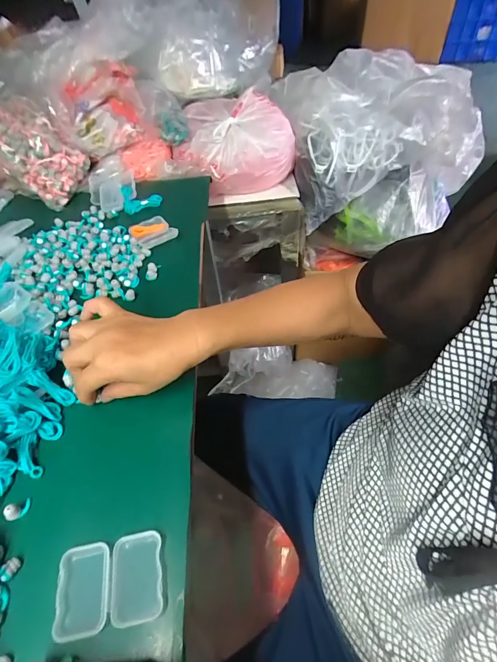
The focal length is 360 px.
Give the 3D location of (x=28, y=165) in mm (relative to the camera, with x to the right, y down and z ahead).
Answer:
(-363, -272, 590)

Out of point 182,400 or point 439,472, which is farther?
point 182,400

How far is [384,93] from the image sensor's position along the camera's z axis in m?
0.803

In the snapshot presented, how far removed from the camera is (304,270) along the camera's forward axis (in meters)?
0.894

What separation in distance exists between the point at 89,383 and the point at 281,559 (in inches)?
14.11

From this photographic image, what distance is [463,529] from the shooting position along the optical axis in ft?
0.748

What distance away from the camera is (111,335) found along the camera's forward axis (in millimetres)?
318

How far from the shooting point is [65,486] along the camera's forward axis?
0.324 m

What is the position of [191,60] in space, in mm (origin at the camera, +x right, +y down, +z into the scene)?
(-131, -625, 825)

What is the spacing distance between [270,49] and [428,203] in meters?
0.555

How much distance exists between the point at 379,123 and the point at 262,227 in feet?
1.036

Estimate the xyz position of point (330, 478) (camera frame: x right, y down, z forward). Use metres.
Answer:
(0.093, 0.168, 0.406)

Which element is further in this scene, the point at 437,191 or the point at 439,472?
the point at 437,191

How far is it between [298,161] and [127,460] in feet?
2.165

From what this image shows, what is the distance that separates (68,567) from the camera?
0.270 m

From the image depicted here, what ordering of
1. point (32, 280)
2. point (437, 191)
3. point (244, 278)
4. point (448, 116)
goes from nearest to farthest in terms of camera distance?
point (32, 280) < point (448, 116) < point (437, 191) < point (244, 278)

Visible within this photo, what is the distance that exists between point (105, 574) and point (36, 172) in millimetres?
607

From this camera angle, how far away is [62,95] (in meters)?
0.574

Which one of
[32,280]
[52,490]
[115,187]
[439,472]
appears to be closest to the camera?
[439,472]

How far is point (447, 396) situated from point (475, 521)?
81mm

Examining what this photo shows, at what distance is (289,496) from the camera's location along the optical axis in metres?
0.450

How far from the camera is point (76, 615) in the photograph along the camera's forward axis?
0.825ft

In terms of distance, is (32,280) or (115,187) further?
(115,187)
